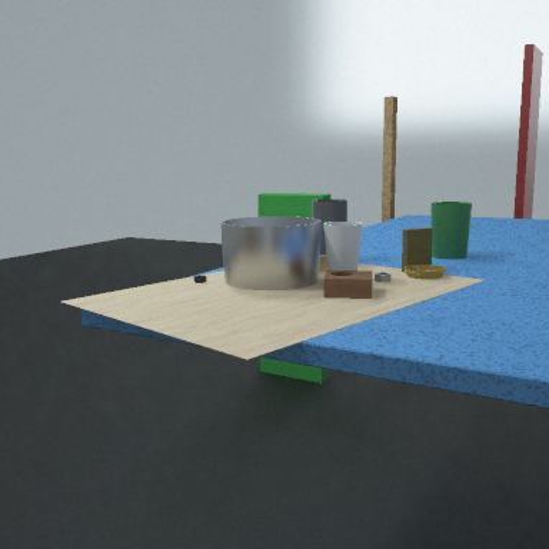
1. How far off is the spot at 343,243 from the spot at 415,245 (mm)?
193
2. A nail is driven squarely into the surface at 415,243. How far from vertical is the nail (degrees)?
90
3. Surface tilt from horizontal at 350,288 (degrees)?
90
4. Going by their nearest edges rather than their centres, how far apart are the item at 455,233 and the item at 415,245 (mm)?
129
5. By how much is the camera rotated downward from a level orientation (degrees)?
11
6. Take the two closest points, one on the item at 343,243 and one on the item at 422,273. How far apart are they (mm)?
102
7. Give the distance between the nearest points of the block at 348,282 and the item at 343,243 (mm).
19
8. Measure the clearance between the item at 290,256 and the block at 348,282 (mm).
29
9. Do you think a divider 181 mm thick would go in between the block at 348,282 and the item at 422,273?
Nope
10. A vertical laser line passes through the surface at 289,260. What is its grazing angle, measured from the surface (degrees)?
3
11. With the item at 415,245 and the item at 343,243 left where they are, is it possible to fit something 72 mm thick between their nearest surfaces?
Yep
